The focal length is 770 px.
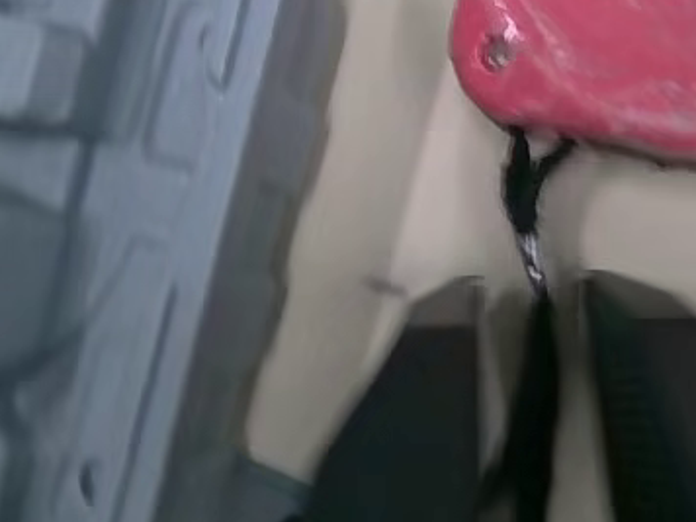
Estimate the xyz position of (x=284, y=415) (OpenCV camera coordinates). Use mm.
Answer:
(-9, 23, 122)

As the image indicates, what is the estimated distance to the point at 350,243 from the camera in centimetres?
11.7

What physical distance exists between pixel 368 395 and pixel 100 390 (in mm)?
66

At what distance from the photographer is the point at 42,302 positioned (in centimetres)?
13.1

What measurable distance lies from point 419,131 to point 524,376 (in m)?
0.04

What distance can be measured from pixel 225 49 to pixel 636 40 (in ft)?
0.17

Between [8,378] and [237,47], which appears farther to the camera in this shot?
[8,378]

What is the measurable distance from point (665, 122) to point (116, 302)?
0.09 metres

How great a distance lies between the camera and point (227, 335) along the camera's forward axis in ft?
0.36

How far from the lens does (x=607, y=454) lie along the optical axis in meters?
0.08

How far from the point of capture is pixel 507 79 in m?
0.09

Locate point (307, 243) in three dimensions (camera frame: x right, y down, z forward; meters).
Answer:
(-0.006, -0.003, 0.120)

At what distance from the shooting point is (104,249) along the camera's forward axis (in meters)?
0.13

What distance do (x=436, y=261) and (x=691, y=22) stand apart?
47 millimetres

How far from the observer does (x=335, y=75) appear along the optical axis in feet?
0.39

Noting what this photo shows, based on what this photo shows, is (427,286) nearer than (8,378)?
Yes

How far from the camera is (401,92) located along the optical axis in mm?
113

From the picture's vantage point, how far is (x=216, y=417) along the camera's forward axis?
11.3cm

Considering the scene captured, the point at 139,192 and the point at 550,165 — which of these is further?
the point at 139,192

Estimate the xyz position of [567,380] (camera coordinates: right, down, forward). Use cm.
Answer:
(2.8, 1.5, 9.7)
